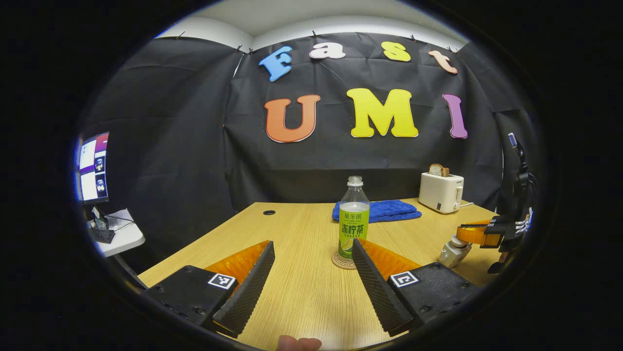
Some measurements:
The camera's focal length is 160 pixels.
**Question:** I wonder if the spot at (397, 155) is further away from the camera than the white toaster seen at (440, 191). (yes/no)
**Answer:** yes

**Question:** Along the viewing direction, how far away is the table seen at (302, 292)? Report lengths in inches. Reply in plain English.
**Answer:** The table seen at (302, 292) lies at roughly 7.4 in from the camera.

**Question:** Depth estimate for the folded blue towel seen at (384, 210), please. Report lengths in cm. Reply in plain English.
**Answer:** Measured from the camera, the folded blue towel seen at (384, 210) is 48.8 cm away.

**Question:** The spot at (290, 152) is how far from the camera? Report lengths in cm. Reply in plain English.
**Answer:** From the lens, the spot at (290, 152) is about 71.7 cm away.

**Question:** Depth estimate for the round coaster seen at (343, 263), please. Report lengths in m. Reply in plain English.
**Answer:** The camera is separated from the round coaster seen at (343, 263) by 0.261 m.

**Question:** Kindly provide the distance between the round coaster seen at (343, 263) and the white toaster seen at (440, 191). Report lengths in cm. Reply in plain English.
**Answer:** The round coaster seen at (343, 263) and the white toaster seen at (440, 191) are 46.3 cm apart.

